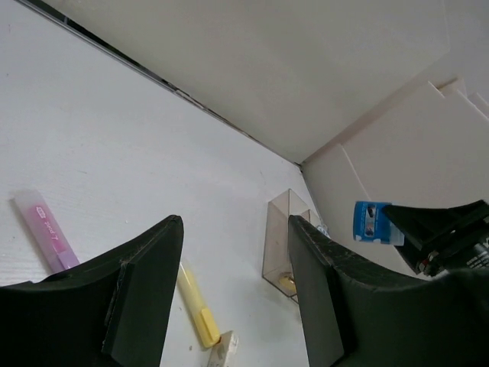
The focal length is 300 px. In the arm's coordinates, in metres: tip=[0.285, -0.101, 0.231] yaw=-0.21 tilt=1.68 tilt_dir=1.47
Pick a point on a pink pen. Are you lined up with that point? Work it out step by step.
Pink pen: at (31, 204)
Going straight down, the gripper lands at: (50, 344)
Gap right in the picture ≈ -0.075 m
Gap up in the picture ≈ 0.110 m
Picture right, in the arm's axes = (cos(yaw), sin(yaw)) = (cos(-0.21), sin(-0.21)) = (0.978, -0.208)
Picture up, in the arm's axes = (-sin(yaw), cos(yaw)) = (0.208, 0.978)
Move = gap right · picture right + gap up · picture up = -0.075 · (0.978, -0.208) + 0.110 · (0.208, 0.978) = (-0.050, 0.123) m
New position = tip + move = (0.285, -0.101) + (-0.050, 0.123) = (0.235, 0.022) m
Length of the move = √((-0.050)² + 0.123²) = 0.133 m
Lined up (within 0.02 m)? 0.133 ≥ 0.02, so no
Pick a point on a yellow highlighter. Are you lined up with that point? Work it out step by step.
Yellow highlighter: at (208, 329)
Going straight down, the gripper lands at: (50, 344)
Gap right in the picture ≈ 0.161 m
Gap up in the picture ≈ 0.057 m
Picture right, in the arm's axes = (cos(yaw), sin(yaw)) = (cos(-0.21), sin(-0.21)) = (0.978, -0.208)
Picture up, in the arm's axes = (-sin(yaw), cos(yaw)) = (0.208, 0.978)
Move = gap right · picture right + gap up · picture up = 0.161 · (0.978, -0.208) + 0.057 · (0.208, 0.978) = (0.169, 0.022) m
New position = tip + move = (0.285, -0.101) + (0.169, 0.022) = (0.454, -0.079) m
Length of the move = √(0.169² + 0.022²) = 0.170 m
Lined up (within 0.02 m)? 0.170 ≥ 0.02, so no
